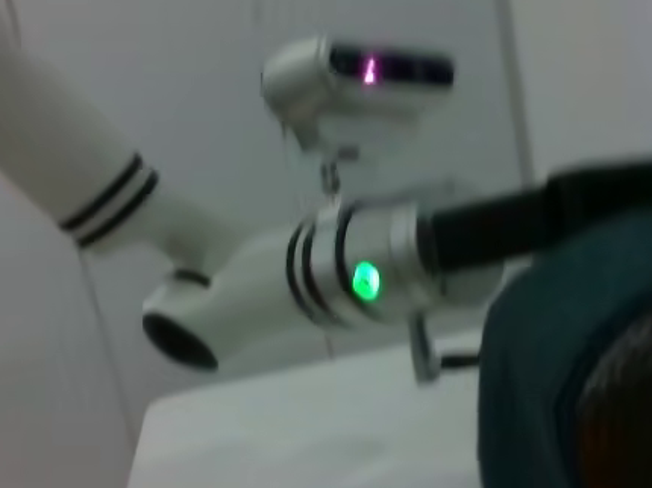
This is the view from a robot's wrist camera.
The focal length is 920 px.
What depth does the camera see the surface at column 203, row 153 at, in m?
1.263 m
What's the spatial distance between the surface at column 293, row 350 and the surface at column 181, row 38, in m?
0.465 m
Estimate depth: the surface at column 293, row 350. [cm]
134.9 cm
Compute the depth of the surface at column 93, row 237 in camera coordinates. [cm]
47.0 cm
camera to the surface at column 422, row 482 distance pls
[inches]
21.8 in
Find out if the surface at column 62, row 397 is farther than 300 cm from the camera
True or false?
False
